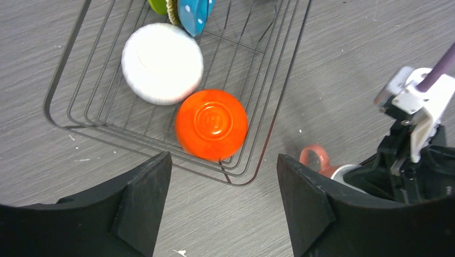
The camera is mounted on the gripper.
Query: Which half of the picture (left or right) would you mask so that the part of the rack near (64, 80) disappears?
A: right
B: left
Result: B: left
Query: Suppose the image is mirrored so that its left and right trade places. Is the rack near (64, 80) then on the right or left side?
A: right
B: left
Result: A: right
